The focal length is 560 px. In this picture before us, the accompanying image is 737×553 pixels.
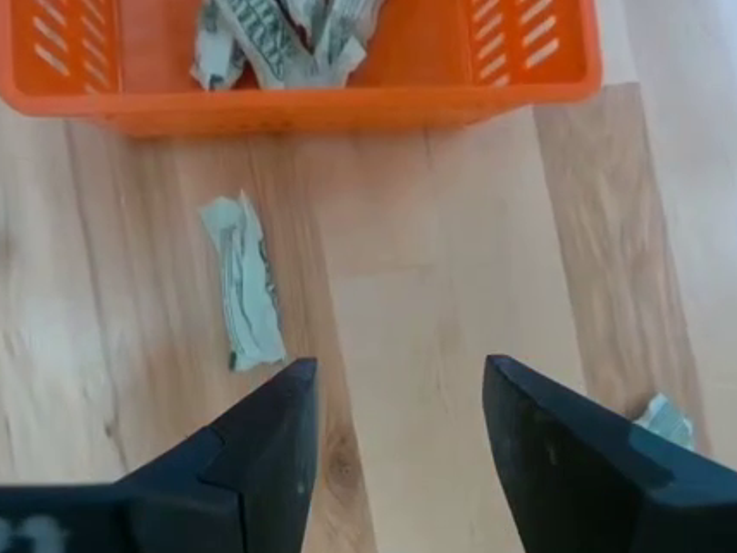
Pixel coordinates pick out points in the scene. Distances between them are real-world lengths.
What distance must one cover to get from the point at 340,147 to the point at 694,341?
0.155 metres

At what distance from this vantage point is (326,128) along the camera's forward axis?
0.188m

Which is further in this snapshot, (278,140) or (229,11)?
(278,140)

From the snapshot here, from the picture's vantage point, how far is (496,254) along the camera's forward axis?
0.206 metres

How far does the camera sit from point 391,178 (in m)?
0.201

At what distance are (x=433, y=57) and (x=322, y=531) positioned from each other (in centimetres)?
17.1

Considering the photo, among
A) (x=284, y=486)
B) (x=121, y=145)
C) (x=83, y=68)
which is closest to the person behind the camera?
(x=284, y=486)

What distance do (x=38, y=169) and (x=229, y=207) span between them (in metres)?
0.064

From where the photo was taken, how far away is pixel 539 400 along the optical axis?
84 mm

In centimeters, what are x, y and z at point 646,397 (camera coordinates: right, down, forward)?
(10.5, 4.6, 21.2)

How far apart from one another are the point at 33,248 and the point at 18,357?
35 millimetres

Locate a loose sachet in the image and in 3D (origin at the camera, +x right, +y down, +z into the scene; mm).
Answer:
[247, 286], at (-39, 3, 177)

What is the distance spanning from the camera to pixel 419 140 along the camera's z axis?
8.01 inches

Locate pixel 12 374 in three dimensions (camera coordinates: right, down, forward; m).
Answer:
(-0.114, 0.031, 0.174)

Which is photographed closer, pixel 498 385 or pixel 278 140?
pixel 498 385

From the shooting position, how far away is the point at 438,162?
204 millimetres

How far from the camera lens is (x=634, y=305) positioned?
0.214 m

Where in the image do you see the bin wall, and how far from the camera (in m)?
(293, 95), 0.139 m

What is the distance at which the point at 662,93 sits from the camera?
8.77 inches
